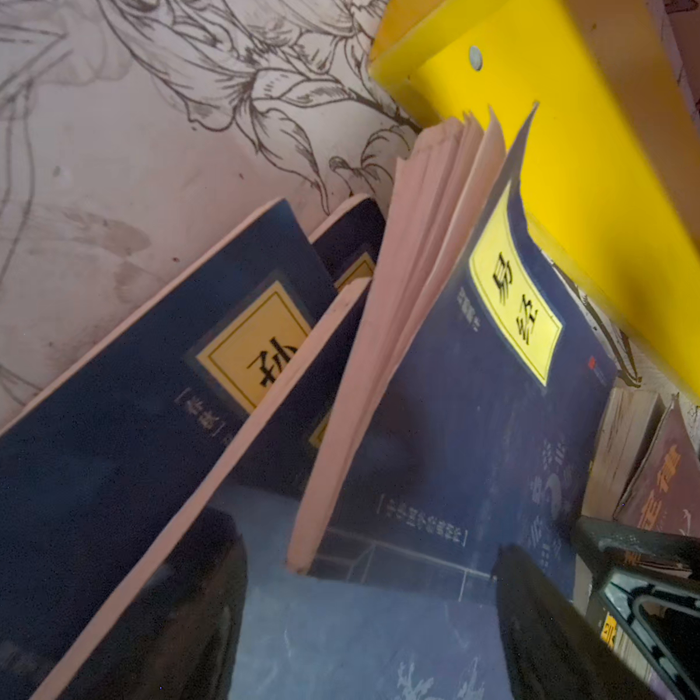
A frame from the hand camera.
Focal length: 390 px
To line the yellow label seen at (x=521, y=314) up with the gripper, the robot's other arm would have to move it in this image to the left.
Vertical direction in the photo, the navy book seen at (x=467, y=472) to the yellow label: up.
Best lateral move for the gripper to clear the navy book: left.
